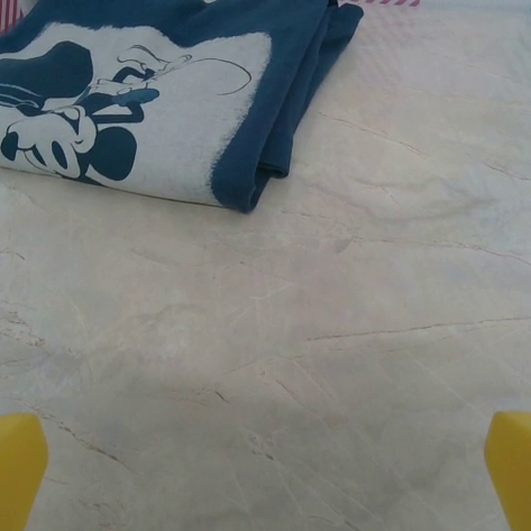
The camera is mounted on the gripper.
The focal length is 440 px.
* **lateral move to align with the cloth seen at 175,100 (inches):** left by 2
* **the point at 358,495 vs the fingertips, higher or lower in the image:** lower
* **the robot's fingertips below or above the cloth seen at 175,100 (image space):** below
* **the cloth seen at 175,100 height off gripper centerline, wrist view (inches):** up by 2
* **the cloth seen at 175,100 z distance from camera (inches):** 9
